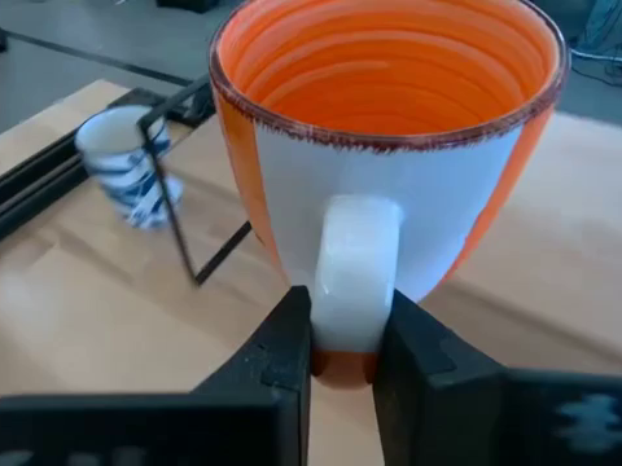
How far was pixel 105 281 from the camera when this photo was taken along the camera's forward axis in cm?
40.7

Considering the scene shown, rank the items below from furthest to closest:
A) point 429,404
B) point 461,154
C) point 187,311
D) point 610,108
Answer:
1. point 610,108
2. point 187,311
3. point 461,154
4. point 429,404

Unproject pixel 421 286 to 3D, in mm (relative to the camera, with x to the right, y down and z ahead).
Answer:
(30, 15, 118)

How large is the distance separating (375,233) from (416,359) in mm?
28

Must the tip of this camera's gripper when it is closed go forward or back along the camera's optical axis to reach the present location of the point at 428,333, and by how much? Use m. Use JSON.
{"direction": "back", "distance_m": 0.032}

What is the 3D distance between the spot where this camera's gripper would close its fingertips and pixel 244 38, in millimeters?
77

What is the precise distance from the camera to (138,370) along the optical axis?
1.132 ft

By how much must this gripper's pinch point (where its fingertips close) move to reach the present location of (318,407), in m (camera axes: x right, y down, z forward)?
(-0.001, 0.116, 0.216)

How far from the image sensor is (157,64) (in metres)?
2.595

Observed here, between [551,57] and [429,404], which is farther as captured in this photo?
[551,57]

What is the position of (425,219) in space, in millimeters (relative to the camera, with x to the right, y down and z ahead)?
(25, -3, 95)

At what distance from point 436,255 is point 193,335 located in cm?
30.5

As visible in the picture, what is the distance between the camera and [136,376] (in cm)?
34.1

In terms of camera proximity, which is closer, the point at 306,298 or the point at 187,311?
the point at 306,298

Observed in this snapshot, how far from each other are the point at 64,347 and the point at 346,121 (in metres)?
0.338

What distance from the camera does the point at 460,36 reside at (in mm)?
130

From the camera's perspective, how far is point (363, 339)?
8.6 cm

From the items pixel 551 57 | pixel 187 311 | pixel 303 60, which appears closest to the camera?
pixel 551 57

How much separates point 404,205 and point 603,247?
0.439 meters

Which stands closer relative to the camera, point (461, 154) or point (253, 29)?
point (461, 154)

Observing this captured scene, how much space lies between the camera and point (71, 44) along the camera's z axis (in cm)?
281.3

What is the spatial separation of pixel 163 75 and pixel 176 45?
44.2 cm

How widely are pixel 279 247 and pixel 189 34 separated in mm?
3212

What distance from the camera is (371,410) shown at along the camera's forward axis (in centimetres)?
32.4

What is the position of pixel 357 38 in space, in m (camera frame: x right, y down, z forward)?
(0.015, -0.063, 0.138)

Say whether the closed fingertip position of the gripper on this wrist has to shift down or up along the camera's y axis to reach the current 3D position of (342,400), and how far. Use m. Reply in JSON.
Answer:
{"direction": "down", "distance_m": 0.112}

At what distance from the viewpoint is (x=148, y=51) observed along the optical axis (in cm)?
272.8
